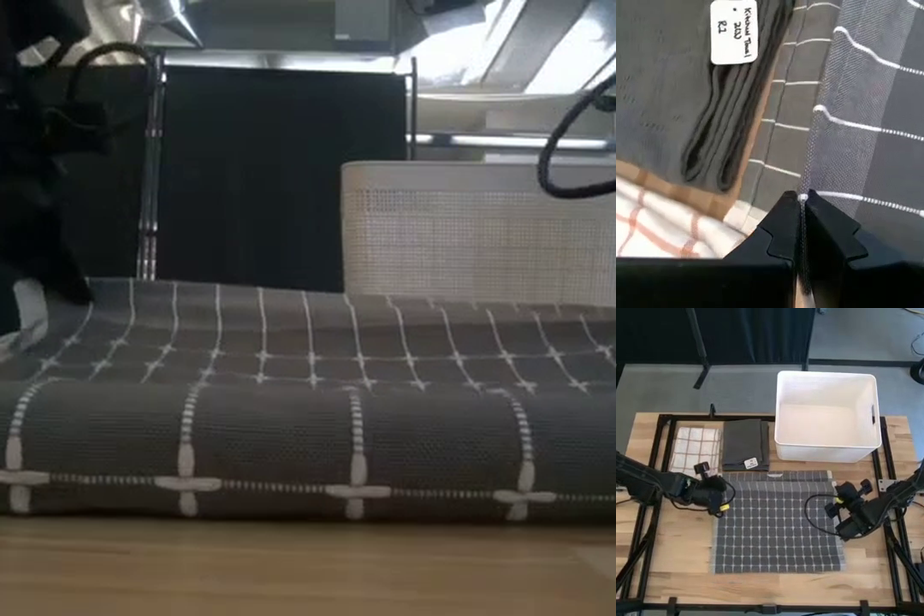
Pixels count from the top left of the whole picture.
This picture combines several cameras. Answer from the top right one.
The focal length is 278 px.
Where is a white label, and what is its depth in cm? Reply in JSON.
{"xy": [733, 32], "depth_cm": 20.4}
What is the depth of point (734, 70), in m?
0.21
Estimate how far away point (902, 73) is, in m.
0.16
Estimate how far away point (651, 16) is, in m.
0.26
